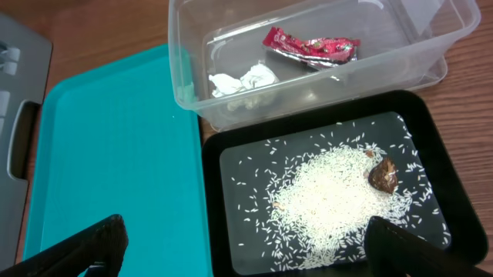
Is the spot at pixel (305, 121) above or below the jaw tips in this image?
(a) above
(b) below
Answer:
a
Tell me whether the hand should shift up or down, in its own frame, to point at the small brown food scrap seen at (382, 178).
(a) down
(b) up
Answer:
a
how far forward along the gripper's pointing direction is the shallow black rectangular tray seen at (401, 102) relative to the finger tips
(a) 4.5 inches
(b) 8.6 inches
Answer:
b
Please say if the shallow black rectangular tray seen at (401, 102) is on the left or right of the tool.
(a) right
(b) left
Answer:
a
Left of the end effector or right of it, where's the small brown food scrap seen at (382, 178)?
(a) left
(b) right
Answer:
b
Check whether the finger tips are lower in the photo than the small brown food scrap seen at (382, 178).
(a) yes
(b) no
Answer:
a
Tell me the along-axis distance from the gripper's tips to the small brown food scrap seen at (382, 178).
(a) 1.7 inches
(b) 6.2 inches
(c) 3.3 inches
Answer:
b
